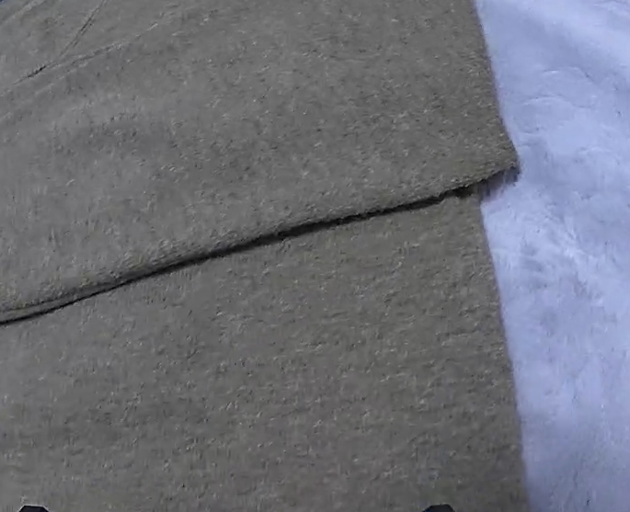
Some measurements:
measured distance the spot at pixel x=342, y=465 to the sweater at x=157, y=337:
3 in.
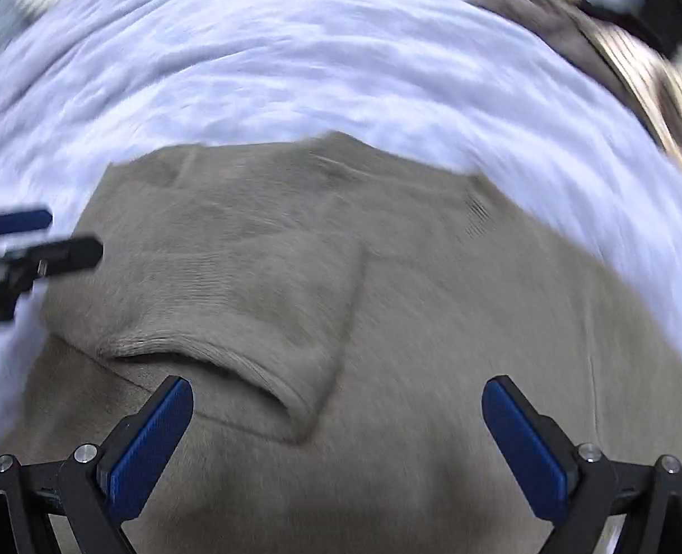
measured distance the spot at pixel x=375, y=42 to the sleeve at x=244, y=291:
12 in.
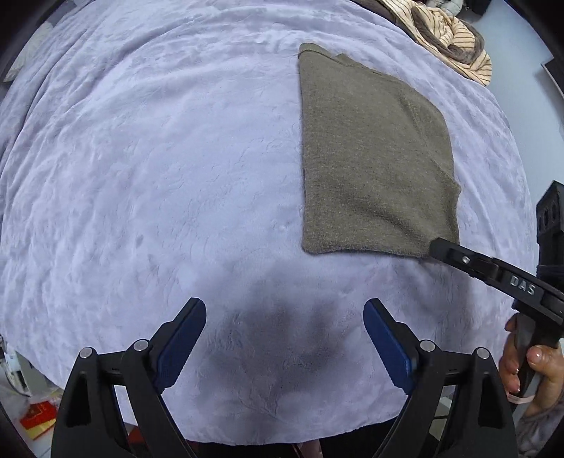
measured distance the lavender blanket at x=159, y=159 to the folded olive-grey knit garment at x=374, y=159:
10 in.
